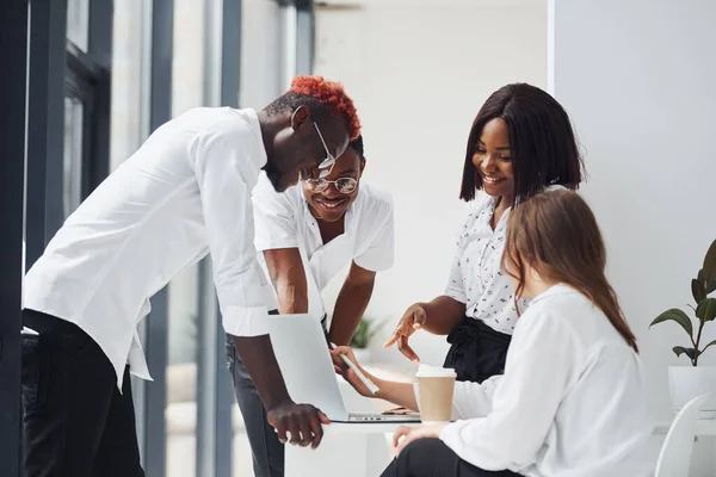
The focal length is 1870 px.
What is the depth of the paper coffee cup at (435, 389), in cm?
379.2
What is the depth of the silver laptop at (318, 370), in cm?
388.9
